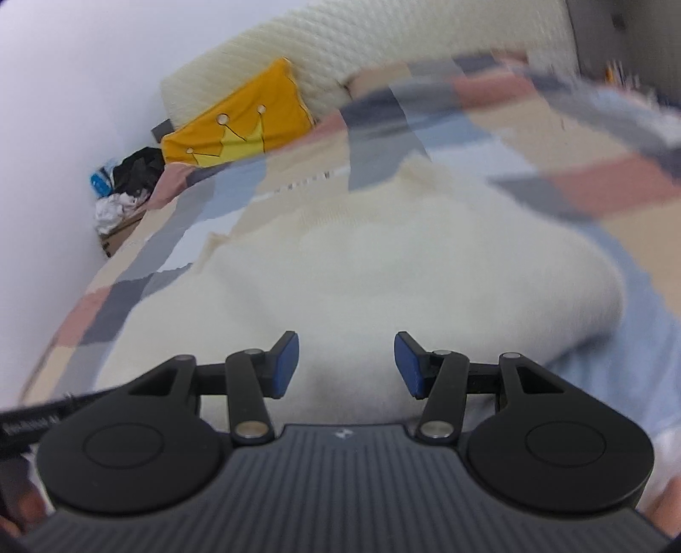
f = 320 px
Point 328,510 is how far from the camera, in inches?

1.5 inches.

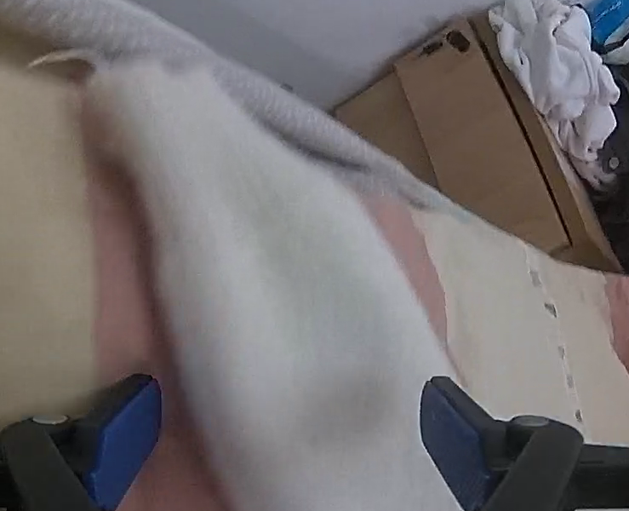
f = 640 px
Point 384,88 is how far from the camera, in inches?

39.4 inches.

